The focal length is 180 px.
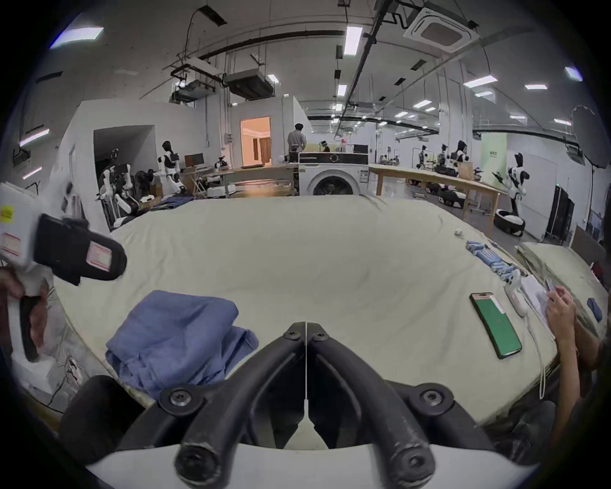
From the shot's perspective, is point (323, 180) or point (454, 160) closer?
point (323, 180)

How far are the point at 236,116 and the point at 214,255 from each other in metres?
7.012

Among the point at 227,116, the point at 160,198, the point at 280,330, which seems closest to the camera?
the point at 280,330

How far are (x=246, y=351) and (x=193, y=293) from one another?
0.612 feet

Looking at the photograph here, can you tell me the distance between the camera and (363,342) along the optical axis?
0.750 feet

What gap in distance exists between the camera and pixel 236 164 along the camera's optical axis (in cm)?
602.4

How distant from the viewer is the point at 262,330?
254 mm

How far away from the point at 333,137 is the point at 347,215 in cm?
757.8

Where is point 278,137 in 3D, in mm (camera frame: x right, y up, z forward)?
(-939, 3746, 5594)

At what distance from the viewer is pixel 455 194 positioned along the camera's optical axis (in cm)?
297.9

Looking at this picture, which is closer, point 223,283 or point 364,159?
point 223,283

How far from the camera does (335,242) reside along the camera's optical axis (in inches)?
20.20

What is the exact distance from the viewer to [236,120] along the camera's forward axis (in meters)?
5.261

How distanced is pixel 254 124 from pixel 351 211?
6.889 meters

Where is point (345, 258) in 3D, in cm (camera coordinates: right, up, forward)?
(9.8, -3.4, 43.3)

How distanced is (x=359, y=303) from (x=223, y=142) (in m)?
6.787

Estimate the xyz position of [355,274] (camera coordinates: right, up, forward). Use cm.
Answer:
(10.8, -6.4, 37.4)

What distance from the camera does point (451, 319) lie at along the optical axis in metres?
0.236

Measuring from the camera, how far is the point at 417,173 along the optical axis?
50.47 inches

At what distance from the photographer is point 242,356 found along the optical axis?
0.210 meters

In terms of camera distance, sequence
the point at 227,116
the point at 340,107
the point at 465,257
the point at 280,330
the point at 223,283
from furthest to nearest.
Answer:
the point at 340,107, the point at 227,116, the point at 465,257, the point at 223,283, the point at 280,330

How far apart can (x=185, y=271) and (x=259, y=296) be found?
22.5 cm
